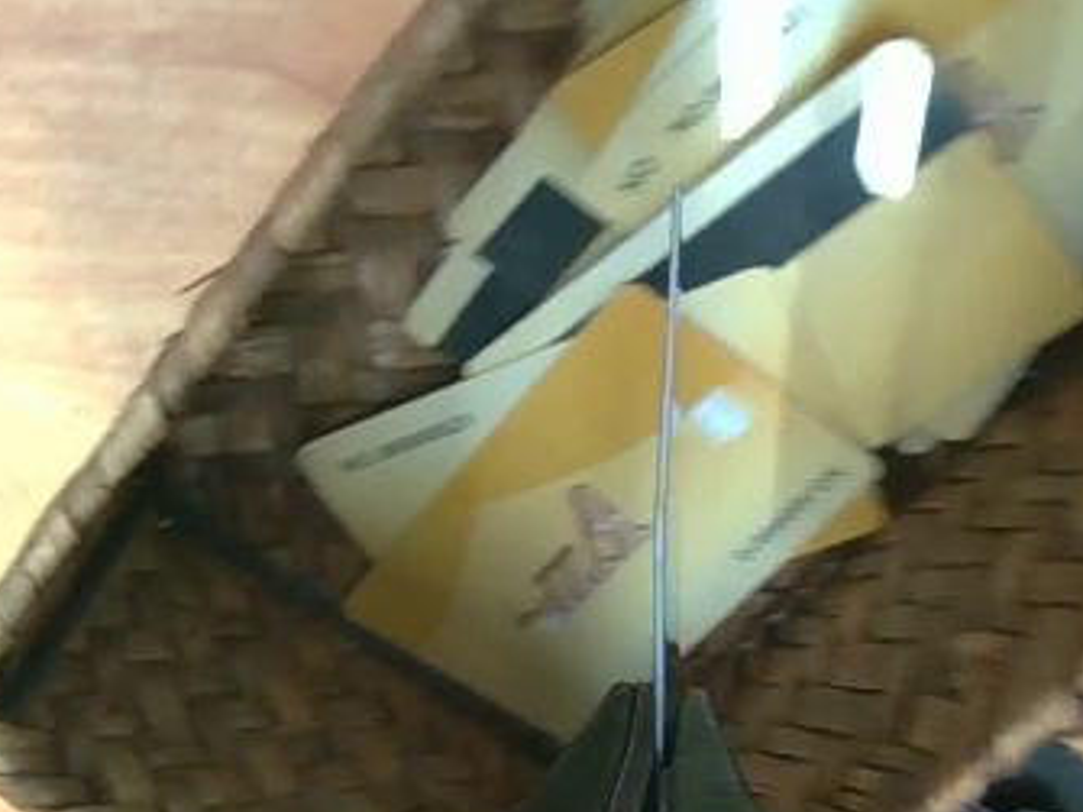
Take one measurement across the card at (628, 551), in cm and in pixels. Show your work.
Real span ≈ 5.3 cm
Edges: (493, 430), (712, 626)
Span in the image = √((712 - 493)² + (626 - 430)²) = 294 px
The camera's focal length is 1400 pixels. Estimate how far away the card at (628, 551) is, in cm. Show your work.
Distance from the camera = focal length × real span / span in the image = 1400 × 5.3 / 294 = 25.2 cm
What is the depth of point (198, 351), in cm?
14.8
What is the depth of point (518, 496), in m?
0.23
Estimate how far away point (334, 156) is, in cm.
14.0
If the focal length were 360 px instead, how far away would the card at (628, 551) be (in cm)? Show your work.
Distance from the camera = focal length × real span / span in the image = 360 × 5.3 / 294 = 6.5 cm
